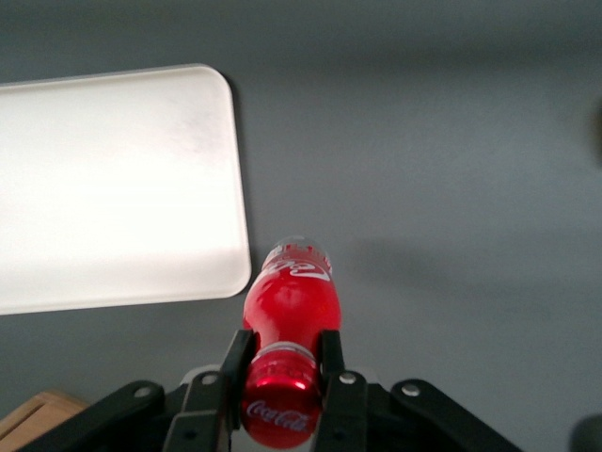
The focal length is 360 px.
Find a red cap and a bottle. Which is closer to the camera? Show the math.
Red cap: at (280, 407), depth ~ 11.7 cm
Bottle: at (292, 303), depth ~ 15.9 cm
Depths: 11.7 < 15.9
Closer to the camera: red cap
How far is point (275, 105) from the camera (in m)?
0.42
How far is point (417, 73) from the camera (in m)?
0.41
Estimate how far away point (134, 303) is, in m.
0.46
